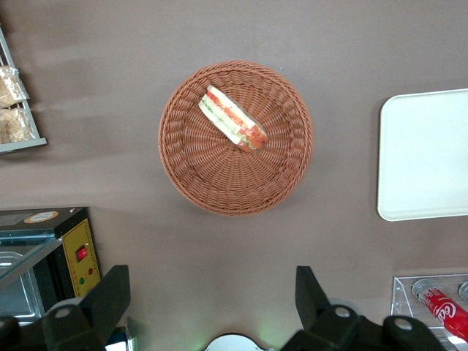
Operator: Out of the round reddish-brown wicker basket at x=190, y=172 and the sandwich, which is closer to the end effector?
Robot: The sandwich is closer.
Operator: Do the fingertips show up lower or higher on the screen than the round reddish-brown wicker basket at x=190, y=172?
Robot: In the photo, the fingertips appear lower than the round reddish-brown wicker basket at x=190, y=172.
